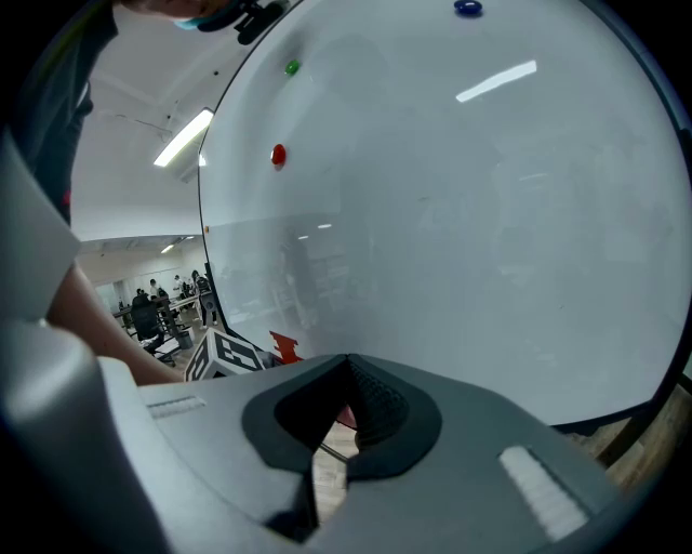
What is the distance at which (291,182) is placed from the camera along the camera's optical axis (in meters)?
0.20

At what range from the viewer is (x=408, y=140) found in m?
0.11

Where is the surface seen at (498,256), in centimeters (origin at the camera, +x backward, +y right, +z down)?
(-9.7, 11.4, -1.4)

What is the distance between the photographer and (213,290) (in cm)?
63.3

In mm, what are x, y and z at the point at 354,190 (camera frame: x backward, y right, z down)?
(-152, 6, -85)

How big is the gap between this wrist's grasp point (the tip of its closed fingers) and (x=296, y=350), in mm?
229

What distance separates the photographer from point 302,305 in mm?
245

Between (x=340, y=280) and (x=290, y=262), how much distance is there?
0.09 meters

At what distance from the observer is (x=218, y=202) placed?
0.39 m

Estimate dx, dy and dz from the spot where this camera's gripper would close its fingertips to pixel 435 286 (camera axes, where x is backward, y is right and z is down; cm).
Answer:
(-2.4, 8.2, -4.4)

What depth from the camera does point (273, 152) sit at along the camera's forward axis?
0.19 meters

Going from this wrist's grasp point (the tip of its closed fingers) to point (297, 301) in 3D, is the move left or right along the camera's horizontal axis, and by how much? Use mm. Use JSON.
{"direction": "left", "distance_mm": 72}

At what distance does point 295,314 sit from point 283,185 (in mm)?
202

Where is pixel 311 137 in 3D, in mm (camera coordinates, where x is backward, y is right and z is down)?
(-162, -44, -169)

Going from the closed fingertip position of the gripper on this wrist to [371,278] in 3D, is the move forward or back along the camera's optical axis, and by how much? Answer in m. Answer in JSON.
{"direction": "forward", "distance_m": 0.058}

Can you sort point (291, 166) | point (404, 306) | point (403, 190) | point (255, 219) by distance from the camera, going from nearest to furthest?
point (403, 190) → point (404, 306) → point (291, 166) → point (255, 219)

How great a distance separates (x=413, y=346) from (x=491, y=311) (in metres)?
0.08

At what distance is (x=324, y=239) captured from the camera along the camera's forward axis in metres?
0.19

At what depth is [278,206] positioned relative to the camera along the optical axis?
22.5 centimetres

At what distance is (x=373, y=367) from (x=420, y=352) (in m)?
0.10

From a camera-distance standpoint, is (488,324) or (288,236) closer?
(488,324)

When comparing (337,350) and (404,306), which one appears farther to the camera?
(337,350)

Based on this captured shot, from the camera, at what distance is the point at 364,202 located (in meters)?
0.15

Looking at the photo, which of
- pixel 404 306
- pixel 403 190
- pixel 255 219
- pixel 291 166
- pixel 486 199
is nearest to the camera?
pixel 486 199

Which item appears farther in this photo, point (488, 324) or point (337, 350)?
point (337, 350)

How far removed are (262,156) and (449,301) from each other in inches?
13.47
